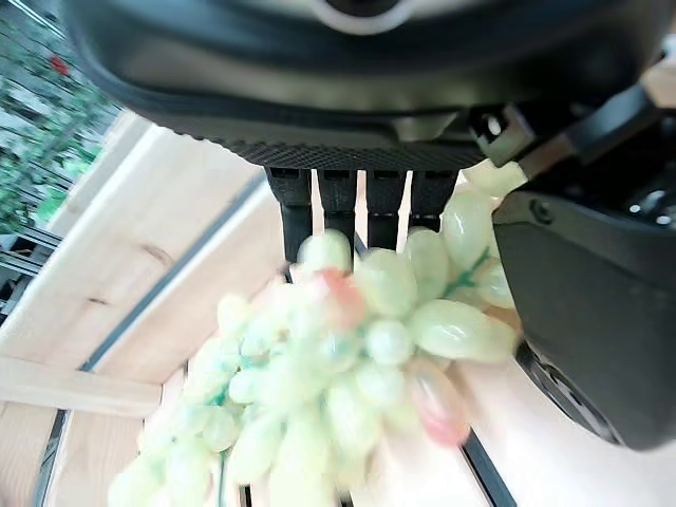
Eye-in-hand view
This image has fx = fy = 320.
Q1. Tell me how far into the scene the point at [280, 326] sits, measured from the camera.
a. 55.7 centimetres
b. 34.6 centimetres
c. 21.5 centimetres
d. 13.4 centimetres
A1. d.

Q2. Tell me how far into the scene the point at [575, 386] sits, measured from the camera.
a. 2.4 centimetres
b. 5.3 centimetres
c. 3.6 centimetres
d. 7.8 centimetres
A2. d.

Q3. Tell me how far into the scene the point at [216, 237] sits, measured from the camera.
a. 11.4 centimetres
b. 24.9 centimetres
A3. b.

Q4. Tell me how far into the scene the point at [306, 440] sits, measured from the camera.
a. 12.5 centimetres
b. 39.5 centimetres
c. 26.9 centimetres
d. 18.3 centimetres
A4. a.

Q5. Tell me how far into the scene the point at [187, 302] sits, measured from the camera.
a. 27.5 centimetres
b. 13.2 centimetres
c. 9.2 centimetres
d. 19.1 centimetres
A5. a.

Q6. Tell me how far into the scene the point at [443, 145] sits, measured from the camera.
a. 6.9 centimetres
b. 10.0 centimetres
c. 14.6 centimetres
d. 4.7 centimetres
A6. a.

